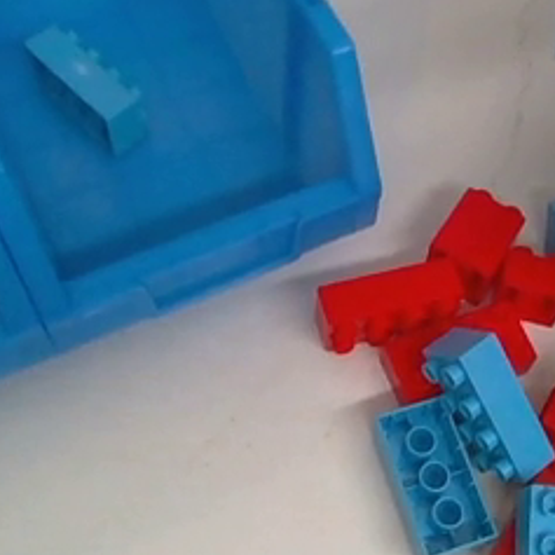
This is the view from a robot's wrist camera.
What's the distance from my viewpoint to the long blue brick at x=448, y=521?
A: 1.328 m
B: 2.455 m
C: 0.389 m
D: 0.718 m
C
Roughly how long would you say the long blue brick at x=448, y=521 is?
A: 0.039 m
B: 0.064 m
C: 0.024 m
D: 0.015 m
B
